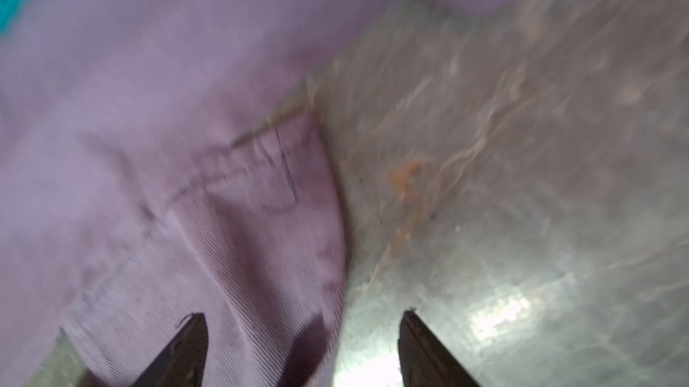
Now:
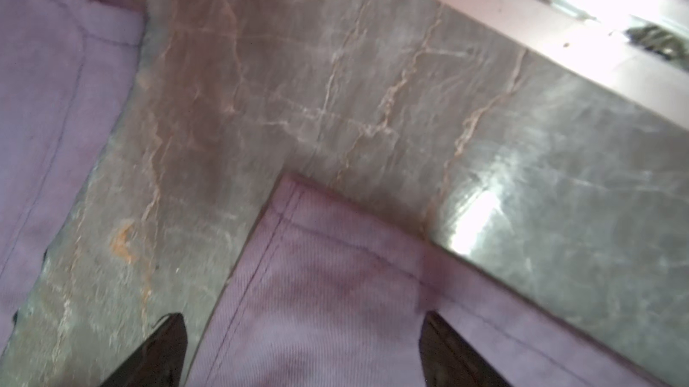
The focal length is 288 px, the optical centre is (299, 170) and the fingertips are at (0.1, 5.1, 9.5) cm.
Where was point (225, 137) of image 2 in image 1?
[607, 123]
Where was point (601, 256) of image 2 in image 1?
out of view
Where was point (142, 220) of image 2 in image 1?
[444, 164]
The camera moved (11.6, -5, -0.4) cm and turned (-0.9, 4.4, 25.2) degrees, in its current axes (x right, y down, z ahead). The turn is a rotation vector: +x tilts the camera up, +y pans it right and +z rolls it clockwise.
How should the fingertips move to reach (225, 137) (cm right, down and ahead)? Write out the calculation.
In image 1: (607, 123)
Lens distortion: small
With the camera's turn undone = (607, 123) rotated by (0.9, -4.4, -25.2) degrees = (520, 8)
Shift in x = 520 - 225 = 295 px
Pixels from centre = 520 - 299 = 221 px
Depth = (focal length · move right - pixels from centre · move ahead) / shift = (288 · 11.6 - 221 · (-0.4)) / 295 = (3340.8 - (-88.4)) / 295 = 3429.2 / 295 = 11.6 cm
Right of the camera = (x - centre x) · depth / focal length = (225 - 299) · 11.6 / 288 = -3.0 cm
Down from the camera = (y - centre y) · depth / focal length = (137 - 170) · 11.6 / 288 = -1.3 cm
Offset = (right, down, depth) - fingertips = (-3.0, -1.3, 11.6) - (0.1, 5.1, 9.5) = (-3.1, -6.4, 2.1) cm
Is that point where the fingertips would close? no
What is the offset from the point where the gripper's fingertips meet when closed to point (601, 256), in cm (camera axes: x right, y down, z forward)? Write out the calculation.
In image 1: out of view, so can't triangulate
Depth by eye ≈ 9.4 cm
Right of the camera = (x - centre x) · depth / focal length = (601 - 299) · 9.4 / 288 = 9.9 cm
Down from the camera = (y - centre y) · depth / focal length = (256 - 170) · 9.4 / 288 = 2.8 cm
Offset = (right, down, depth) - fingertips = (9.9, 2.8, 9.4) - (0.1, 5.1, 9.5) = (9.8, -2.3, -0.1) cm
Is that point where the fingertips would close? no
